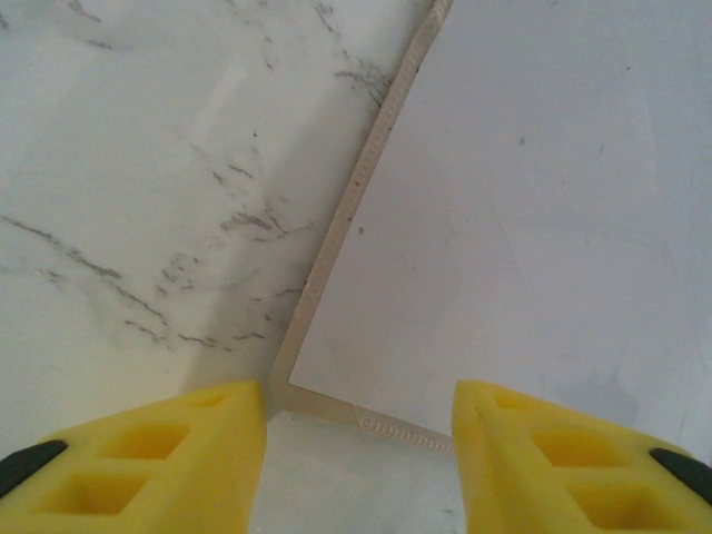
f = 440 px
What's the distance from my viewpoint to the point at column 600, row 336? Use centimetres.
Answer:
14.8 centimetres
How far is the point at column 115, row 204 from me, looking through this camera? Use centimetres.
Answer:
7.7 centimetres
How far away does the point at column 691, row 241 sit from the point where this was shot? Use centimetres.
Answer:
17.2 centimetres
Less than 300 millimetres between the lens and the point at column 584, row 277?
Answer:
yes
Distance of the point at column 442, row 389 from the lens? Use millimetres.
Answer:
116 millimetres
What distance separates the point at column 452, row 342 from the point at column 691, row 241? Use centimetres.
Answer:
12.5 centimetres
